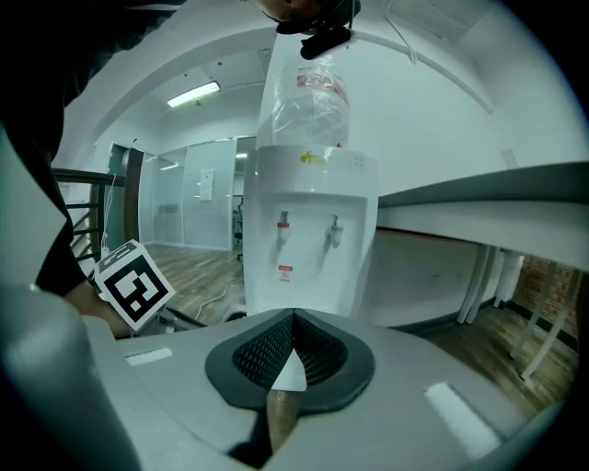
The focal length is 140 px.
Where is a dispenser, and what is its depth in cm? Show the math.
Pixel: (308, 230)
Edge pixels: (243, 229), (373, 230)
Size in the image = √((373 - 243)² + (230 - 229)²) = 130 px
Physical size ≈ 28.9 cm
Distance = focal length × physical size / size in the image = 140 × 28.9 / 130 = 31.1 cm
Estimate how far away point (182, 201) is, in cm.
262.3
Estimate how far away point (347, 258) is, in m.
0.311
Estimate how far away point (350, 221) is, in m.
0.296
